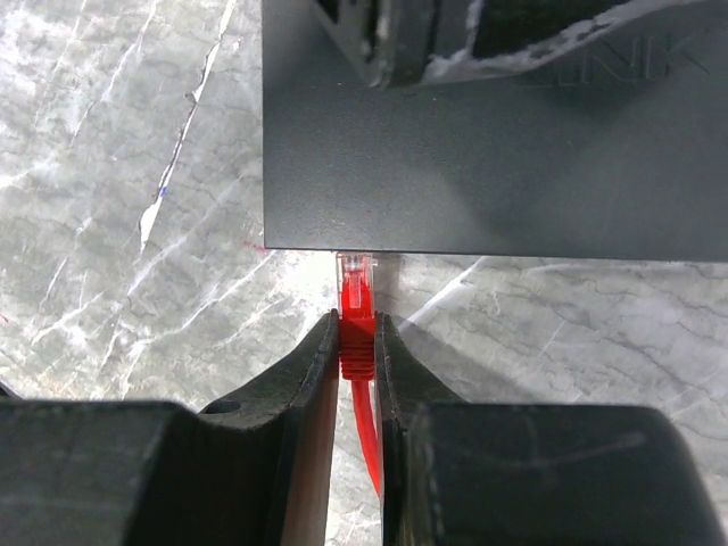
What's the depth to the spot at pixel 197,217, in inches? 7.0 in
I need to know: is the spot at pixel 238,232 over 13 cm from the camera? Yes
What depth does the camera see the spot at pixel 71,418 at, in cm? 3.4 cm
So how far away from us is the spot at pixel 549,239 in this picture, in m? 0.119 m
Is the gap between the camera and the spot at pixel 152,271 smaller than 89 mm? No
